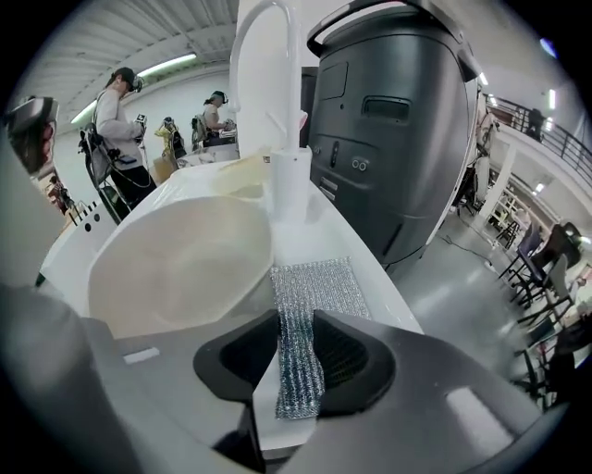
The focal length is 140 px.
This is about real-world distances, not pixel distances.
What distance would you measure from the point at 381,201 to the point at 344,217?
14.3 cm

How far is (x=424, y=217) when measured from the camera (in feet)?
1.08

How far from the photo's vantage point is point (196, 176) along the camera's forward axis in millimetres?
440

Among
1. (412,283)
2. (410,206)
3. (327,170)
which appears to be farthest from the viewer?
(412,283)

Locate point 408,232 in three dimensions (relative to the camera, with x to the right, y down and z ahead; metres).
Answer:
(0.334, -0.020, 0.346)

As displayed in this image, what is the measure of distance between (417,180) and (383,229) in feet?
0.52

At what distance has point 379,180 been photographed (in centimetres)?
31.7

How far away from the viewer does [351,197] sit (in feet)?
1.35

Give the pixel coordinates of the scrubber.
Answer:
(314, 286)

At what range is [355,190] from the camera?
0.39m

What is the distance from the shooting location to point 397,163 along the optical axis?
26.4 cm

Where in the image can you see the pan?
(177, 264)

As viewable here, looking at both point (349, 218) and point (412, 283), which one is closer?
point (349, 218)

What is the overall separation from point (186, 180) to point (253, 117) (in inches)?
14.28

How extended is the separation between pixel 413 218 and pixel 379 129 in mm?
250

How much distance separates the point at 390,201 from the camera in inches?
12.43

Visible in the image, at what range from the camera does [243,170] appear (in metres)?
0.36

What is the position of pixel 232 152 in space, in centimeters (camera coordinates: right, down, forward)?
(-39.8, -55.7, 76.2)

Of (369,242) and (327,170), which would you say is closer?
(369,242)
